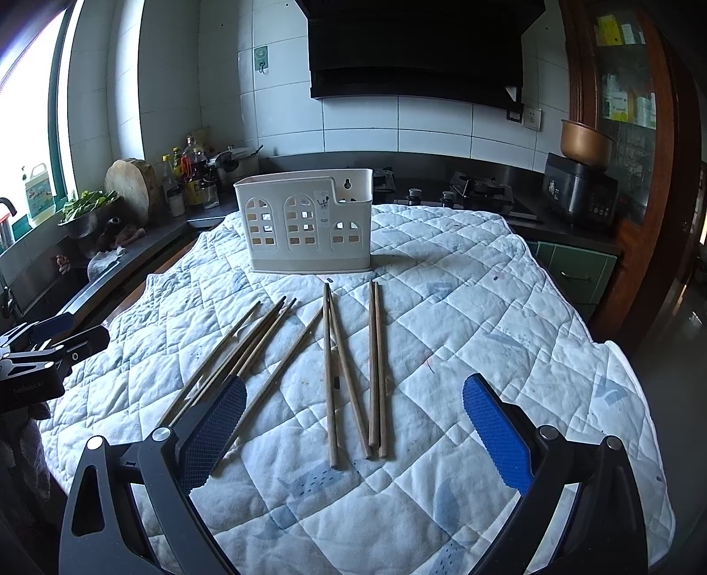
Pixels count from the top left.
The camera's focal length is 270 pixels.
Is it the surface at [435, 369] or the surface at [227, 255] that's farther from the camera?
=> surface at [227, 255]
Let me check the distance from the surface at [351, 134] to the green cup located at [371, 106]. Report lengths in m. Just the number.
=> Not in the image.
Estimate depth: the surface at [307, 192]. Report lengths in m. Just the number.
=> 0.330
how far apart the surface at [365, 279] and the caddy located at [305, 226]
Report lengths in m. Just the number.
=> 0.113
